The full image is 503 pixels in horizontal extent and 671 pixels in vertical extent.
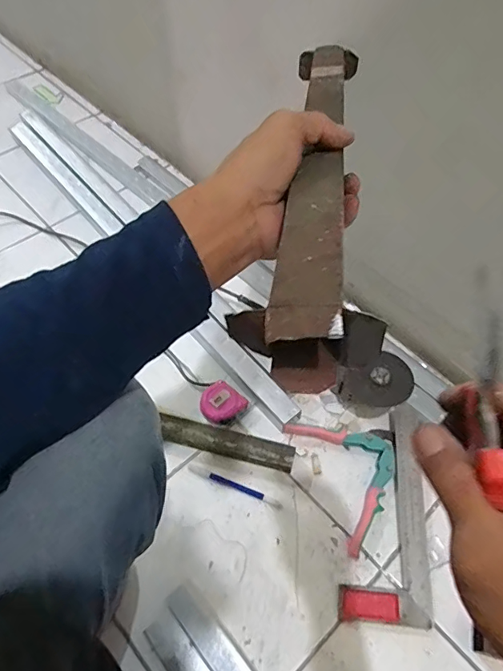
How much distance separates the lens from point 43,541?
299mm

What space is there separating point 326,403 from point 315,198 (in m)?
0.548

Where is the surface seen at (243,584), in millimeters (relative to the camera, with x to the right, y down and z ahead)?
(-10, 339, 637)

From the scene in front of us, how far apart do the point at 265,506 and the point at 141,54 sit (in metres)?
1.026

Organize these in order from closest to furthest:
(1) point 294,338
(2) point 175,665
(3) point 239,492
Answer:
(1) point 294,338
(2) point 175,665
(3) point 239,492

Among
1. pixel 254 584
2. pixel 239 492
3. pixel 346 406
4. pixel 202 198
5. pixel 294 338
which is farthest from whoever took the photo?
pixel 346 406

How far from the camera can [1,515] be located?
0.293 m

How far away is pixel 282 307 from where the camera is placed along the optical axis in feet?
0.684

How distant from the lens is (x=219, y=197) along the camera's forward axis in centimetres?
28.0

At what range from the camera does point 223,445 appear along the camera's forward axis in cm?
71.5

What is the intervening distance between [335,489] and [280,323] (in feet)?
1.888

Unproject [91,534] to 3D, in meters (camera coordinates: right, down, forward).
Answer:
(-0.105, 0.131, 0.308)

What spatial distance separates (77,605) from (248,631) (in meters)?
0.388

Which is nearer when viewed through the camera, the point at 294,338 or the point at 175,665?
the point at 294,338

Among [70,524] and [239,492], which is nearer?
[70,524]

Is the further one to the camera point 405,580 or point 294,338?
point 405,580

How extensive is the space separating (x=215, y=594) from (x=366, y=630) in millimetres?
203

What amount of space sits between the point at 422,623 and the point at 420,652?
0.109 feet

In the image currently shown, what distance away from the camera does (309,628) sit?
24.01 inches

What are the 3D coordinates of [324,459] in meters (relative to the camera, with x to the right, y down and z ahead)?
(0.115, 0.195, 0.738)

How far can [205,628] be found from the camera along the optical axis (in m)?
0.575

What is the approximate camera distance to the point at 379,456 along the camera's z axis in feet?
2.407

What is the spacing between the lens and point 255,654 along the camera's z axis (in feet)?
1.957
